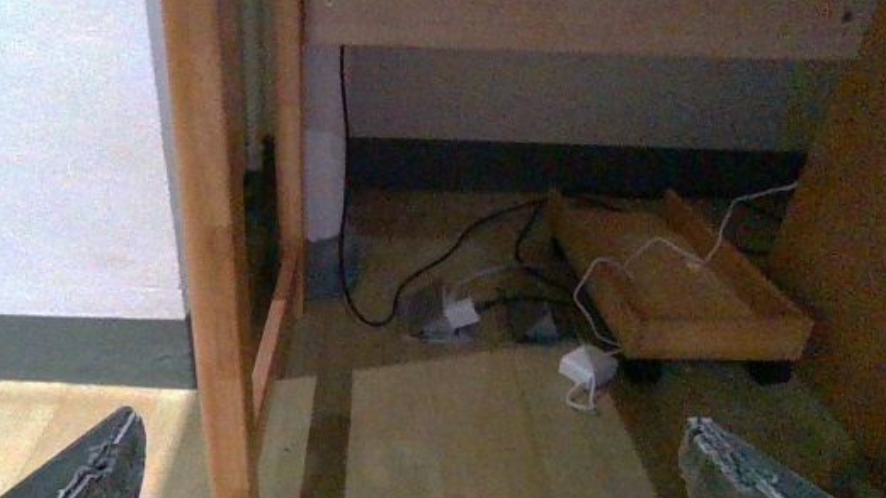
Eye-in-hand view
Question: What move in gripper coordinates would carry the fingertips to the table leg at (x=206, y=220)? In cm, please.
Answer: Left by 10.7 centimetres; down by 11.7 centimetres; forward by 35.1 centimetres.

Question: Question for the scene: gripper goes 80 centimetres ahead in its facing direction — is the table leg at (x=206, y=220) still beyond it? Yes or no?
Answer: No.

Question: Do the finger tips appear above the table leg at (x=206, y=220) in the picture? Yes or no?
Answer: No.

